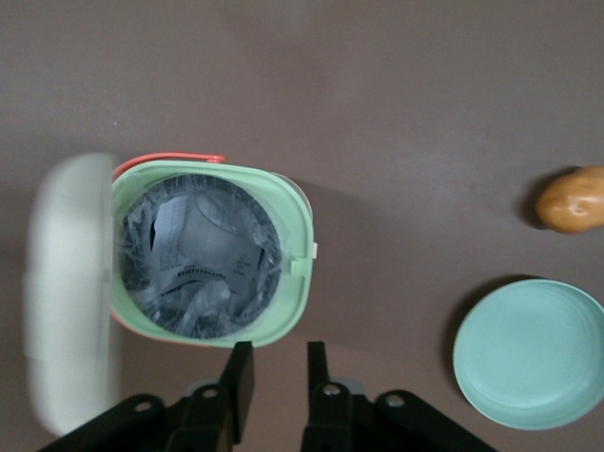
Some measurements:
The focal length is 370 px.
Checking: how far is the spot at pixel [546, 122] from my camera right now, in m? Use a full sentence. Relative to the camera, the spot at pixel [546, 122] sits at a depth of 0.437 metres.
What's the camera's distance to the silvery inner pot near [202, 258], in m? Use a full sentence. From the lens, the silvery inner pot near [202, 258] is about 0.300 metres away.
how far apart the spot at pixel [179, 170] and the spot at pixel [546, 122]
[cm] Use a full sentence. The distance of the spot at pixel [179, 170] from the spot at pixel [546, 122] is about 42.7 centimetres.
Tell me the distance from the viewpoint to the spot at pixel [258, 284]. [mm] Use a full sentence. The estimated depth of the spot at pixel [258, 284] from the camera is 302 millimetres.
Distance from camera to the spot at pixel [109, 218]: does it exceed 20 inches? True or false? False.
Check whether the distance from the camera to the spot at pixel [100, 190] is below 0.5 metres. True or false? True.
